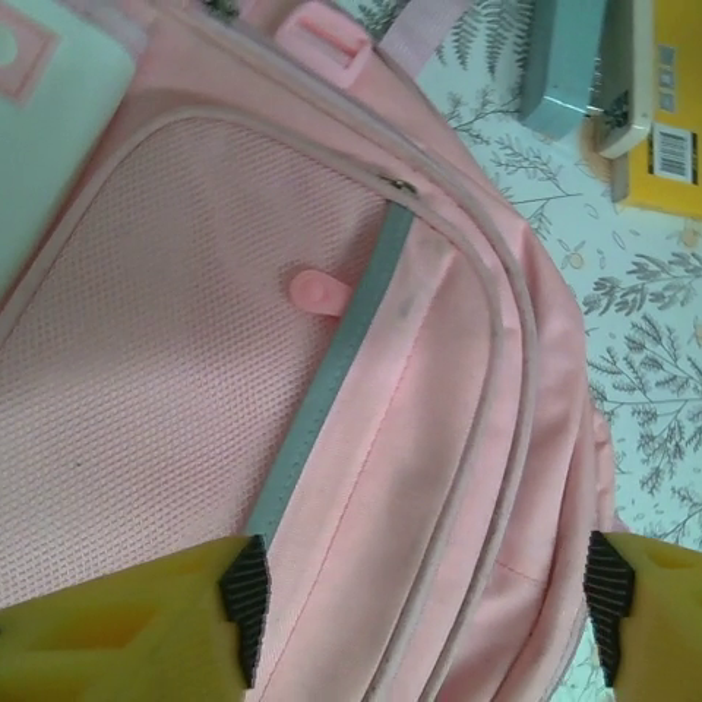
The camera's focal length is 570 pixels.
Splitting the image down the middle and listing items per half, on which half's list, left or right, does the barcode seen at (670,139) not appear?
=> left
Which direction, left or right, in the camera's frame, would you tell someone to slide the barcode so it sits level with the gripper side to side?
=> left
